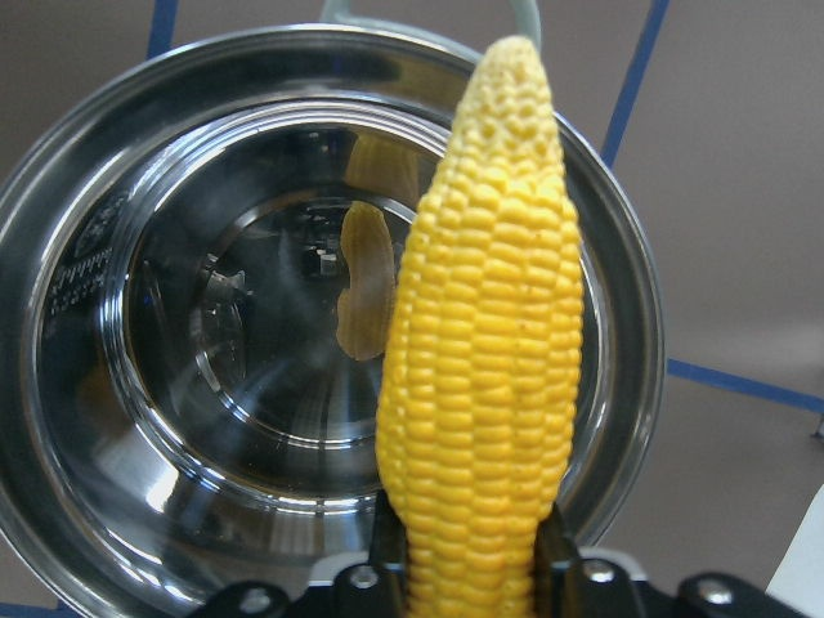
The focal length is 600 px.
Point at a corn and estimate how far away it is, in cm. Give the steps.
Position in the image: (482, 363)
Endpoints: (393, 318), (580, 340)
Apparent size = √((580 − 393)² + (340 − 318)²) = 188 px
Real size ≈ 4.0 cm
Depth = focal length × real size ÷ apparent size = 600 × 4.0 ÷ 188 = 12.8 cm
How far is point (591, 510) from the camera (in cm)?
23.8
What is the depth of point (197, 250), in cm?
27.5
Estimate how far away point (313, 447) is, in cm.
31.2
